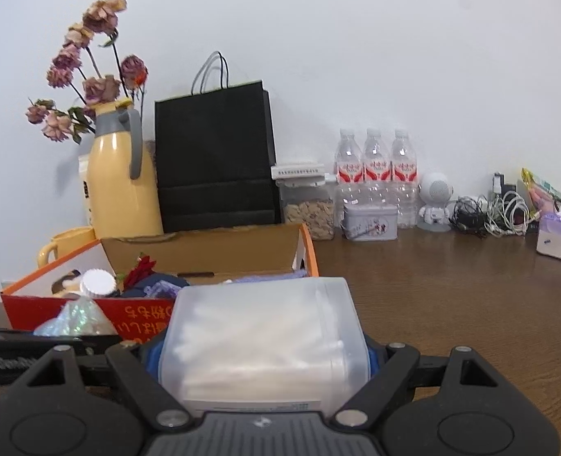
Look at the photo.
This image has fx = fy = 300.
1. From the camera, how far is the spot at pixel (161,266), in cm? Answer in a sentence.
The spot at pixel (161,266) is at a depth of 44.3 cm.
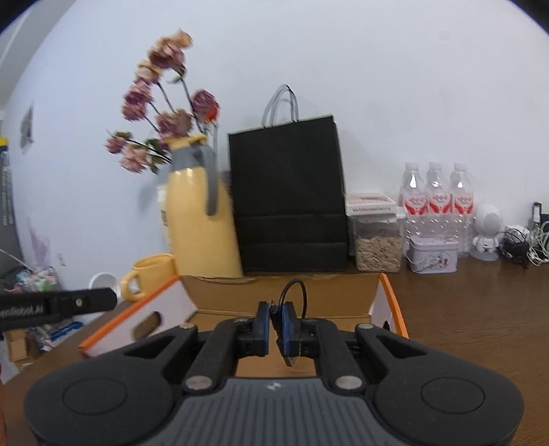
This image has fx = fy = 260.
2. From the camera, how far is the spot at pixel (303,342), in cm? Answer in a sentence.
The spot at pixel (303,342) is at a depth of 9.0 cm.
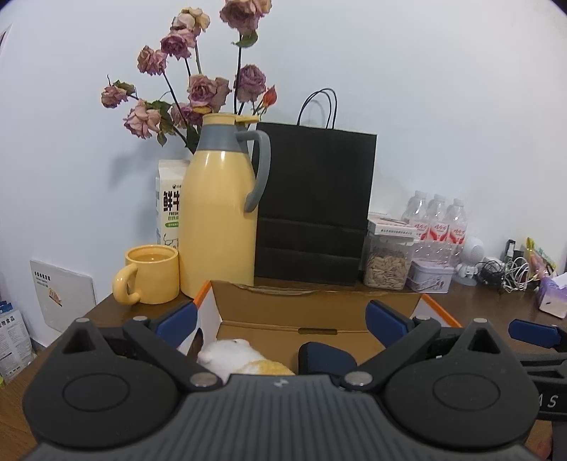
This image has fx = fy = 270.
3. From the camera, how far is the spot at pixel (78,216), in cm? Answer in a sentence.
The spot at pixel (78,216) is at a depth of 69.0 cm.
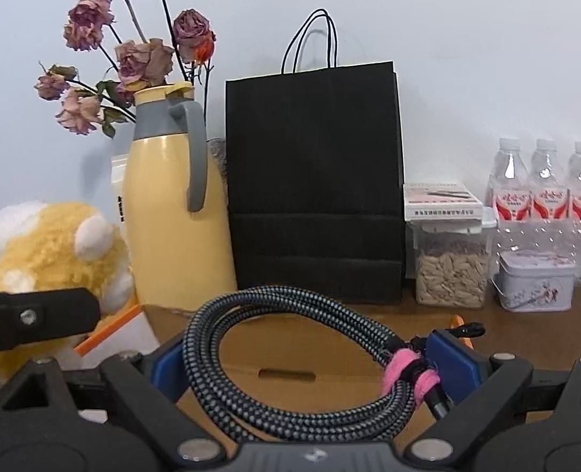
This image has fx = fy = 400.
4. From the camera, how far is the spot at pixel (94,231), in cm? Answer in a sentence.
The spot at pixel (94,231) is at a depth of 16.3 cm.
